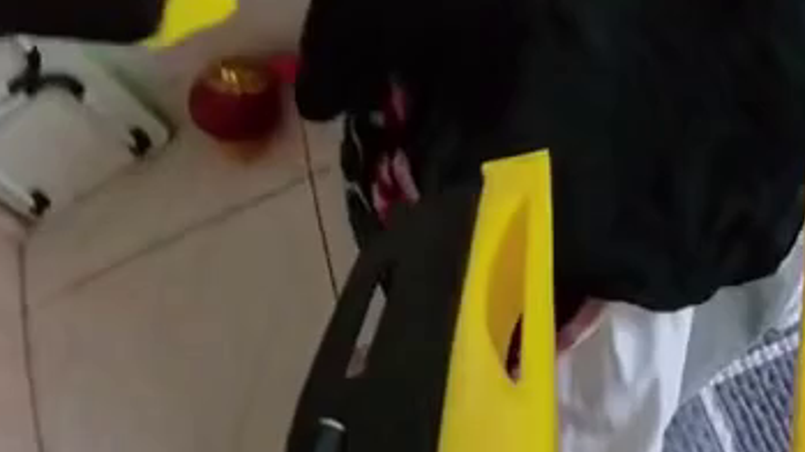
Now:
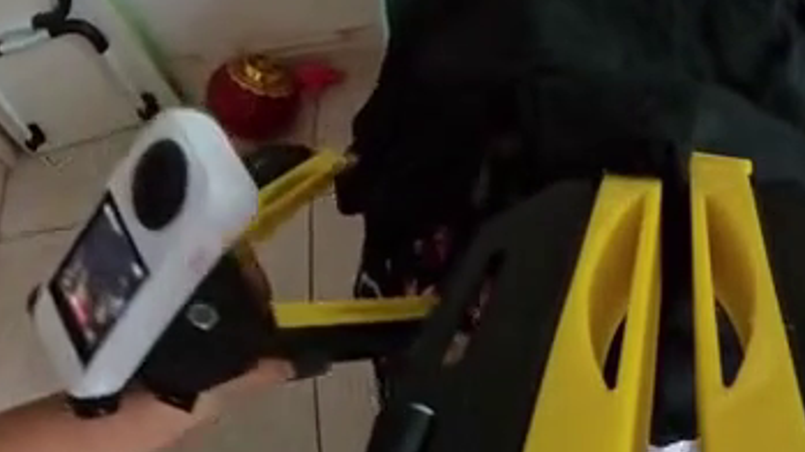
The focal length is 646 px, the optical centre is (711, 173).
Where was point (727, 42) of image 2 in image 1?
out of view
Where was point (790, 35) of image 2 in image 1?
out of view
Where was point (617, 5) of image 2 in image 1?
out of view
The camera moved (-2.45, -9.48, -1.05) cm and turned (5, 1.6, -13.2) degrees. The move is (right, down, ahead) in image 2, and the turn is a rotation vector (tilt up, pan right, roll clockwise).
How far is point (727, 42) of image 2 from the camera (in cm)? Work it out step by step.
Same point in image 1: out of view, so can't triangulate
Depth: about 35.2 cm
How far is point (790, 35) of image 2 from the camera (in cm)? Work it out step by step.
Same point in image 1: out of view, so can't triangulate
Depth: about 36.0 cm
